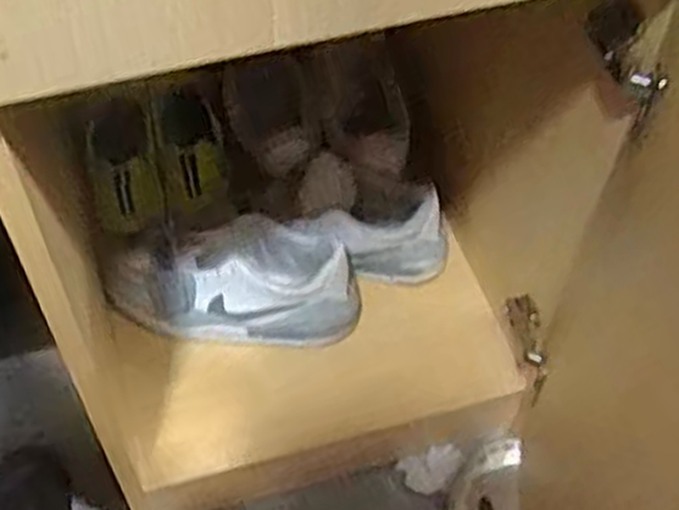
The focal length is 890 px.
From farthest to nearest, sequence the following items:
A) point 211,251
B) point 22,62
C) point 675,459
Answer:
point 211,251 → point 675,459 → point 22,62

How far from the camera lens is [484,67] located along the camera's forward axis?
828 mm

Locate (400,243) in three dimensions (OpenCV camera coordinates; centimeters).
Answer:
(5.9, -1.1, 87.4)

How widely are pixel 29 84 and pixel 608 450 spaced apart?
551 mm

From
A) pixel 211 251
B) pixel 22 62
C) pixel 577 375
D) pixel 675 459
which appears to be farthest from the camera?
pixel 211 251

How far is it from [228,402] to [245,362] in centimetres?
5.0

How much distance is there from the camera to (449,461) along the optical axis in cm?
89.8

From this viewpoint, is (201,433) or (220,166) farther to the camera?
(220,166)

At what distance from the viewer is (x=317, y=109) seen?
0.873 meters

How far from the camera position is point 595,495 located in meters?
0.749

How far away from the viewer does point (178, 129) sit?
88.7 cm

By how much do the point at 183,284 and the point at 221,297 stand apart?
3.8 centimetres

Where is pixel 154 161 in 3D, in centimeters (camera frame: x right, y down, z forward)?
(-18.9, -9.5, 90.3)

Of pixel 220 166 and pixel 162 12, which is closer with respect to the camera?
pixel 162 12

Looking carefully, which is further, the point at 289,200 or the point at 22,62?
the point at 289,200

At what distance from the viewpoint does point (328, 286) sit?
32.54 inches

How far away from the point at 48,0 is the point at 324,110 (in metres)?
0.507

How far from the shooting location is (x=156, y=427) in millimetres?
806

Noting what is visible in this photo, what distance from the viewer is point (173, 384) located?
0.840 metres

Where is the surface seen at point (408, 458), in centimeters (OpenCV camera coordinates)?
(7.0, 20.6, 90.7)

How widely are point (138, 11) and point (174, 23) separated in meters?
0.018

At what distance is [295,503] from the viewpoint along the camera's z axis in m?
0.889

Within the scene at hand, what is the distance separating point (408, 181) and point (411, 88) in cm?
9.5
